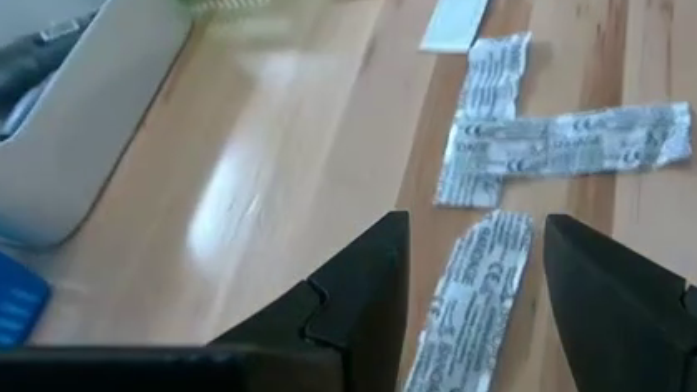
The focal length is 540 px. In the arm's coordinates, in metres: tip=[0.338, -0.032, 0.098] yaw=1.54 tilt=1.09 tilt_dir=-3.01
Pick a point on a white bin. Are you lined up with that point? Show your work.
White bin: at (20, 183)
Going straight down, the gripper lands at: (543, 379)
Gap right in the image ≈ -0.239 m
Gap up in the image ≈ 0.105 m
Image right, in the arm's axes = (cos(yaw), sin(yaw)) = (cos(1.54), sin(1.54)) = (0.031, 1.000)
Image up, in the arm's axes = (-sin(yaw), cos(yaw)) = (-1.000, 0.031)
Move = gap right · image right + gap up · image up = -0.239 · (0.031, 1.000) + 0.105 · (-1.000, 0.031) = (-0.112, -0.236) m
New position = tip + move = (0.338, -0.032) + (-0.112, -0.236) = (0.226, -0.268) m
Length of the move = √((-0.112)² + (-0.236)²) = 0.261 m
Lined up (within 0.02 m)? 0.261 ≥ 0.02, so no
